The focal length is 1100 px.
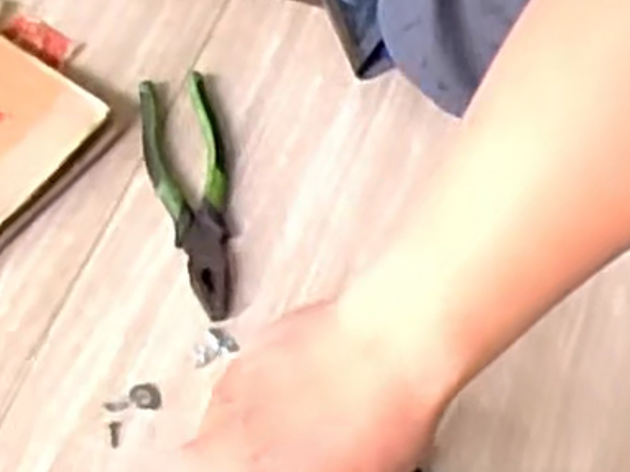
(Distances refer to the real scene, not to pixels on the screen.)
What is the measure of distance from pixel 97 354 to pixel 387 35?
0.936ft

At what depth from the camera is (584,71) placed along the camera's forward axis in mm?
318

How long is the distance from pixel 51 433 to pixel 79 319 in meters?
0.079

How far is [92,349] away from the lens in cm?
71.6

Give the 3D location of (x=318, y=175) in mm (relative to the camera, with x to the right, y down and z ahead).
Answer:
(2, -43, 784)

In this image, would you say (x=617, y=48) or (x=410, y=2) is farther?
(x=410, y=2)

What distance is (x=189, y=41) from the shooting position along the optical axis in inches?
33.76

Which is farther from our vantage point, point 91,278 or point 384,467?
point 91,278

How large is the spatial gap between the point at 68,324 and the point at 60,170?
0.379 ft

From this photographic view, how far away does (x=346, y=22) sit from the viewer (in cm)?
83.1

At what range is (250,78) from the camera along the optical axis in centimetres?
83.5

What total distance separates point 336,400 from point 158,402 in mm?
325

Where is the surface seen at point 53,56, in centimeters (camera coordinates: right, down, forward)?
(-20.0, -13.7, 84.0)

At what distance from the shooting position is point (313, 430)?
39.8cm

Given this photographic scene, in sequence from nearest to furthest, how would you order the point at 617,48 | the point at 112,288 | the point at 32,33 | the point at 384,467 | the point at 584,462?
the point at 617,48 < the point at 384,467 < the point at 584,462 < the point at 112,288 < the point at 32,33

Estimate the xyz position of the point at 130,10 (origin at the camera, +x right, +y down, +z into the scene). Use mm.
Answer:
(-145, -178, 868)

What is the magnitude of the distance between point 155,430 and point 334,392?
31.7 centimetres

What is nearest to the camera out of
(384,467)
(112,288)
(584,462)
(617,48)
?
(617,48)

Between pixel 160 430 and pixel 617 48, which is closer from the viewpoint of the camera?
pixel 617 48

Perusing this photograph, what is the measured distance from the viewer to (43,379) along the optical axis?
2.318 feet

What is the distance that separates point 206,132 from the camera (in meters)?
0.782

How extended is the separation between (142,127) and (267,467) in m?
0.445

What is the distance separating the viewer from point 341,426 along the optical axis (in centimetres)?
39.6
